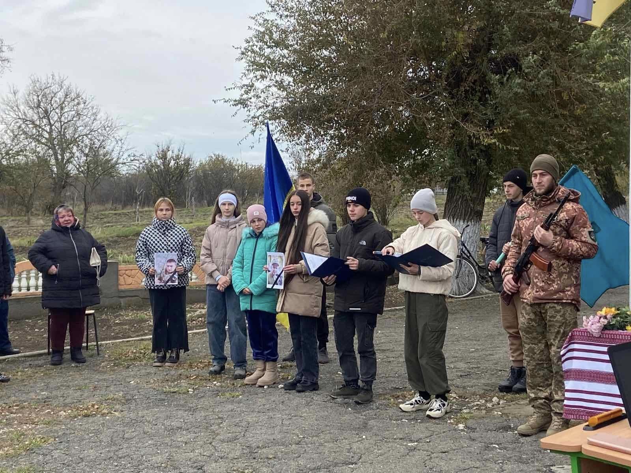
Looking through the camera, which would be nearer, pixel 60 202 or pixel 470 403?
pixel 470 403

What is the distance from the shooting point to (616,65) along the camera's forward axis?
1173 centimetres

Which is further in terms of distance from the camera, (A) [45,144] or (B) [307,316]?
(A) [45,144]

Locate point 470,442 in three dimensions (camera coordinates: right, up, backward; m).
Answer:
(1.12, -1.49, -4.97)

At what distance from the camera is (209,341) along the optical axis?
8.20m

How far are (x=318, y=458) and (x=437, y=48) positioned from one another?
9.61m

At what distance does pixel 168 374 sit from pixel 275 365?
4.60 ft

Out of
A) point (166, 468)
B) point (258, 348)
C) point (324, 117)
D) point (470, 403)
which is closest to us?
point (166, 468)

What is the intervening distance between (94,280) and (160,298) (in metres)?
1.14

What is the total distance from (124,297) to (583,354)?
10.4m

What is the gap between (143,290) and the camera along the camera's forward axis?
530 inches

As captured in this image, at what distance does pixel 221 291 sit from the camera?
295 inches

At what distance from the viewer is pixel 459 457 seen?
4637 millimetres

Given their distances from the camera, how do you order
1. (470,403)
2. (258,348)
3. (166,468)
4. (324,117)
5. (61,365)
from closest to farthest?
(166,468), (470,403), (258,348), (61,365), (324,117)

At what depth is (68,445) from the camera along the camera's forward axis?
17.2ft

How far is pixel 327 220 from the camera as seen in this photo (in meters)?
6.91

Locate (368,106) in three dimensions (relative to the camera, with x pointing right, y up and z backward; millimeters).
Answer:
(1001, 2452, -12992)

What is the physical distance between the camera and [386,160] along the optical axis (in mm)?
14680

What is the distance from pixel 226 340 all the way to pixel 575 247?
6451 mm

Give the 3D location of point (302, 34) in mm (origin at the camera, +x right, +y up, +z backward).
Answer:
(-266, 4058, -13852)

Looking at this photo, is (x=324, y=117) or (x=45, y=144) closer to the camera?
(x=324, y=117)

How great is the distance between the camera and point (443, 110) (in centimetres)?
1294

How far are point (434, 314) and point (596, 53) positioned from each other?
25.5 ft
